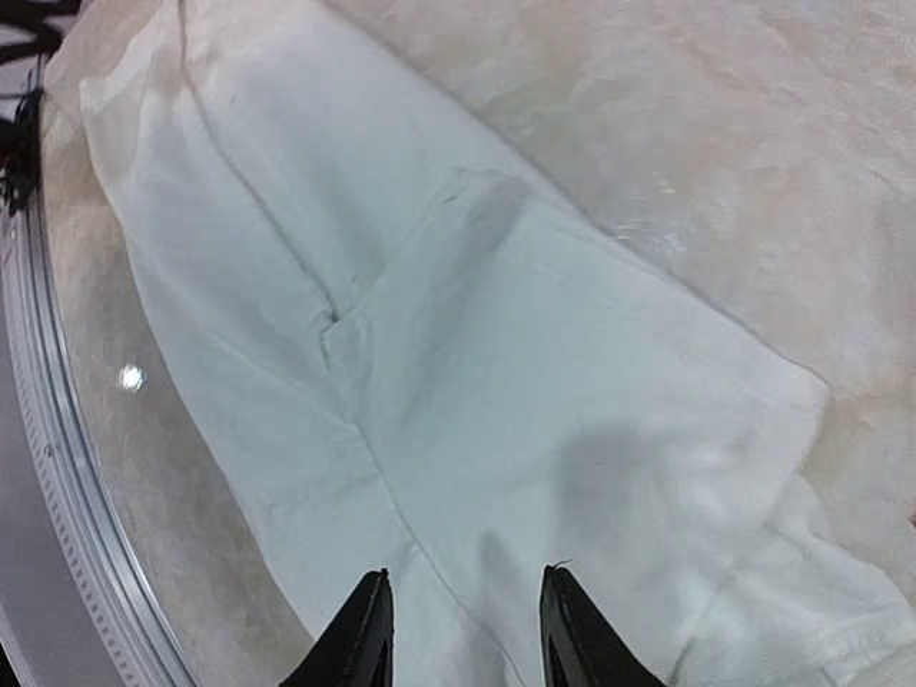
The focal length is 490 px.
Prompt: How much reach is still needed along the approach axis to get level with the white cloth at (440, 387)? Reply in plain English.
Response: Roughly 117 mm.

Prompt: Determine whether the gripper is lined up with the white cloth at (440, 387) to a tolerance of 30 mm. (yes/no)
Response: yes

